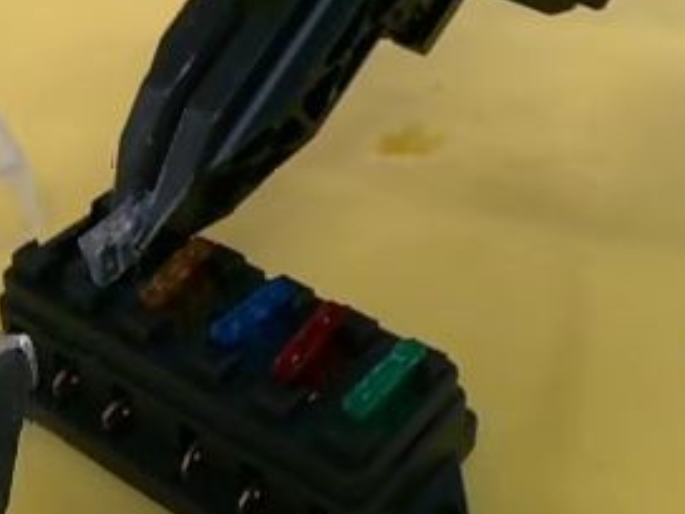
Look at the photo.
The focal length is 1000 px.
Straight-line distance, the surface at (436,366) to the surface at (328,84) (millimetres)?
Just about 61 mm.
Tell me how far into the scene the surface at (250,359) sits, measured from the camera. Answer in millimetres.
Roughly 177 mm.
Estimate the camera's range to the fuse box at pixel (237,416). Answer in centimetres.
Around 16.8 cm.
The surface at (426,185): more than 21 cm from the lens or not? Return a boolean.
True
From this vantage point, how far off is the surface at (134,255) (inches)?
7.5 in or so.
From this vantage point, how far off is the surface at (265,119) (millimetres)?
The depth is 186 mm.
